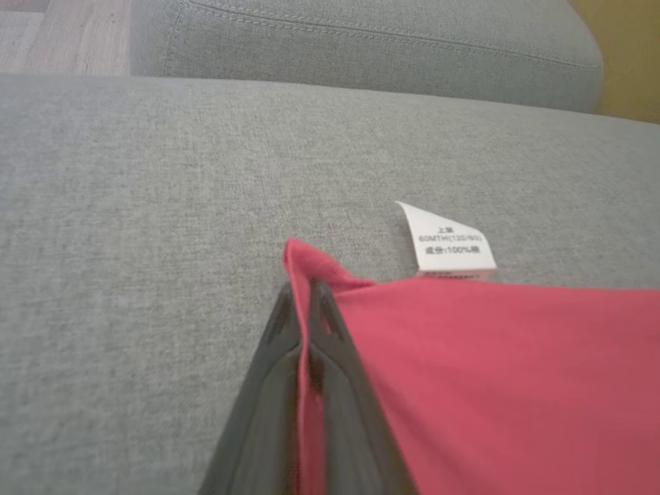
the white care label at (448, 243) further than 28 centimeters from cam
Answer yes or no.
no
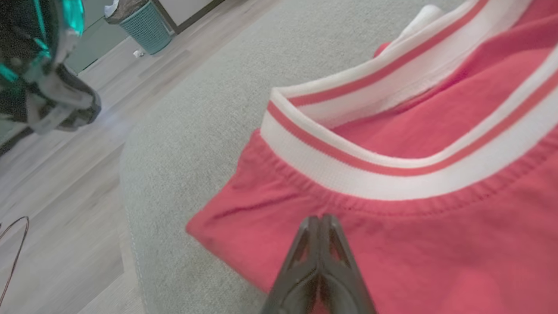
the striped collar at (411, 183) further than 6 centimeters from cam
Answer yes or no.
yes
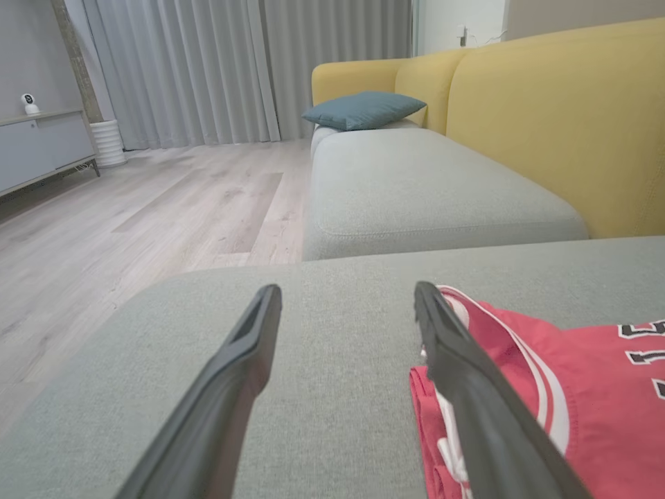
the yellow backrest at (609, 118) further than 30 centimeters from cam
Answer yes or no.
yes
